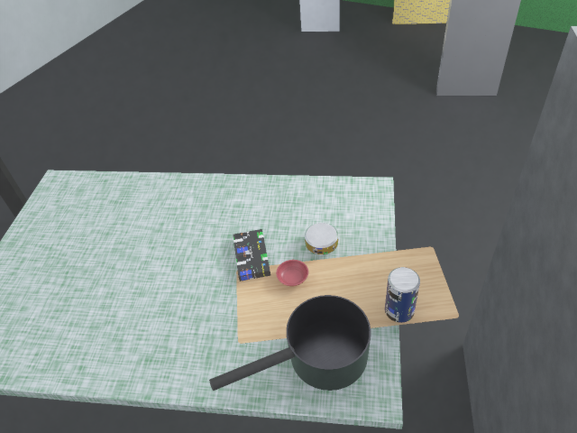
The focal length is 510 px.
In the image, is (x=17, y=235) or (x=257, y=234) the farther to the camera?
(x=17, y=235)

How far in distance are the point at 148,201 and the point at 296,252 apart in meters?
0.476

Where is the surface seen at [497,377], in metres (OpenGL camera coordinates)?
(0.647, -0.499, -1.572)

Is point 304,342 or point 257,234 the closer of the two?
point 304,342

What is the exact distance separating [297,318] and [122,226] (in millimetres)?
604

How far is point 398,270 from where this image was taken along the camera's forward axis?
3.523ft

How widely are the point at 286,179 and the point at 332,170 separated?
142.7cm

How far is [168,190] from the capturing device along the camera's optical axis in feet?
4.878

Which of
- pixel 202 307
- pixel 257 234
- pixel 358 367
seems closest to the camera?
pixel 358 367

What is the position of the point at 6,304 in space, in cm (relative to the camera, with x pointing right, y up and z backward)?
(-69.0, -21.5, -124.2)

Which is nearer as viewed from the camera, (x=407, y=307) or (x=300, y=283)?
(x=407, y=307)

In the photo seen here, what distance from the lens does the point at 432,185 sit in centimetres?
273.8

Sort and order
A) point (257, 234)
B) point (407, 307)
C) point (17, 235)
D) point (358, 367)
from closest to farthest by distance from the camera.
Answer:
point (358, 367)
point (407, 307)
point (257, 234)
point (17, 235)

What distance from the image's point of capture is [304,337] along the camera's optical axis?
1112 mm

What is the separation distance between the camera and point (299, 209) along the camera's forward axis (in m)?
1.392

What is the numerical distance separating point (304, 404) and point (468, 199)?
192.2 centimetres

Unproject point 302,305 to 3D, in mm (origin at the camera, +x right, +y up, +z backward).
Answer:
(29, -187, -1068)

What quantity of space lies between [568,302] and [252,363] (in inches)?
26.50

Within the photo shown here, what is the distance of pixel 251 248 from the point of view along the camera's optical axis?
1.280m

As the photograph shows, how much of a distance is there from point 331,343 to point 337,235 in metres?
0.287

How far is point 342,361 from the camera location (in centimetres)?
106.7

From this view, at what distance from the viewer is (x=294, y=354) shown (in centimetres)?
99.1

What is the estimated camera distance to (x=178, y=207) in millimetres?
1436
